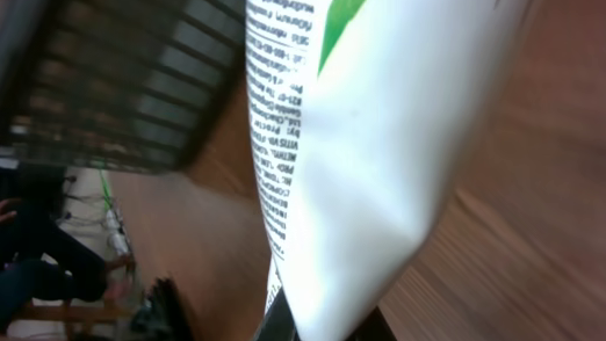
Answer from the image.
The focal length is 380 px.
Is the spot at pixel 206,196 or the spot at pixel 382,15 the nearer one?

the spot at pixel 382,15

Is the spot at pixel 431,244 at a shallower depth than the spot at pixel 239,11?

yes

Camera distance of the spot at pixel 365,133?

0.067 m

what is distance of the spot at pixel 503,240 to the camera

0.273 m

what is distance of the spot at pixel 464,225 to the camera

0.294 m

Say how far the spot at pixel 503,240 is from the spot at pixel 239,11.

0.437 m

